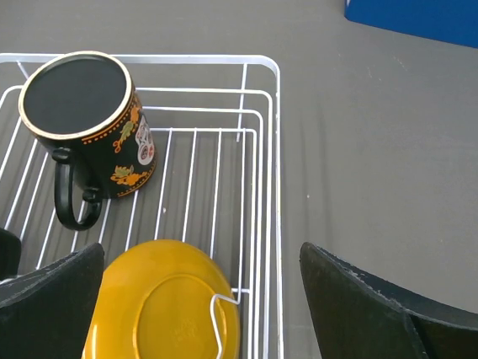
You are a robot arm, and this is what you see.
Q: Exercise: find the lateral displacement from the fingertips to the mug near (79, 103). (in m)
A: Left 0.109 m.
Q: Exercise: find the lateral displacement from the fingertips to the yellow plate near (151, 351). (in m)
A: Left 0.037 m.
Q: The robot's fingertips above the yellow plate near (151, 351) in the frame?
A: Yes.
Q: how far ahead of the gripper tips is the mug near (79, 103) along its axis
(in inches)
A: 6.7 in.
